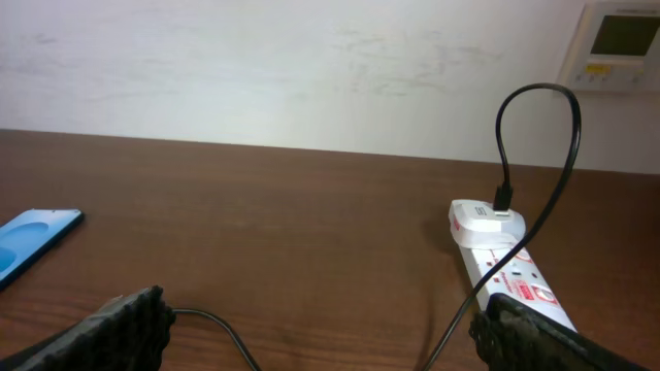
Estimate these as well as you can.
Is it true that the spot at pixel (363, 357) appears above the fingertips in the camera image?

no

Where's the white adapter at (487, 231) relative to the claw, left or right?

right

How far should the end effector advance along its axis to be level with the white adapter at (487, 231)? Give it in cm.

around 22.0 cm

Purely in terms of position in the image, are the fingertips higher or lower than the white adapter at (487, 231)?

lower

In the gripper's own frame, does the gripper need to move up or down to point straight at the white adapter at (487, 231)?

down

